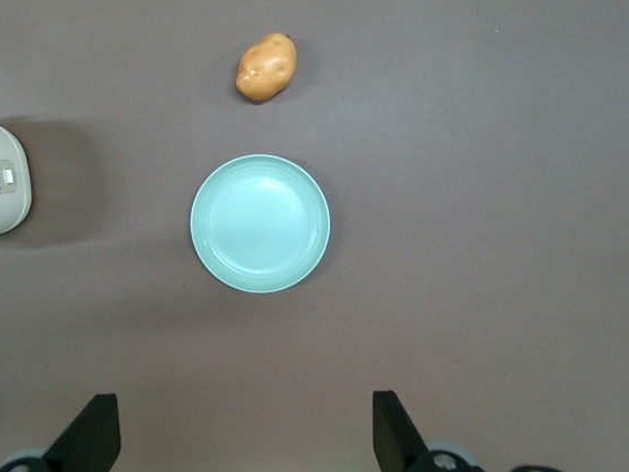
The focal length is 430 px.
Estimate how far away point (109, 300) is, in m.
0.65
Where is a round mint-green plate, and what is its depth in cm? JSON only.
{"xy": [259, 223], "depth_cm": 62.1}
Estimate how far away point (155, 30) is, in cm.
59.0
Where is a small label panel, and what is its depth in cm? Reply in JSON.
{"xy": [3, 176], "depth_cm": 54.3}
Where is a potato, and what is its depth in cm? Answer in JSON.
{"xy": [267, 68], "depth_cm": 54.7}
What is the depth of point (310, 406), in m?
0.68
